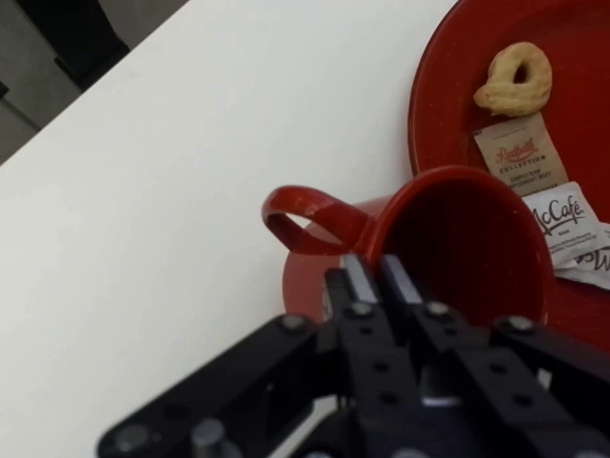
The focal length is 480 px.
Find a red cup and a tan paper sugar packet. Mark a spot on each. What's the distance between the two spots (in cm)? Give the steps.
Red cup: at (455, 225), depth ≈ 22.9 cm
Tan paper sugar packet: at (514, 142), depth ≈ 28.7 cm
Offset across the image ≈ 7.6 cm
Depth offset = 28.7 - 22.9 = 5.8 cm
Straight-line distance = √(offset across the image² + depth offset²) = √(7.6² + 5.8²) = 9.6 cm
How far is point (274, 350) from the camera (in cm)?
10.9
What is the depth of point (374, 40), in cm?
30.6
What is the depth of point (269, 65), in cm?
30.2
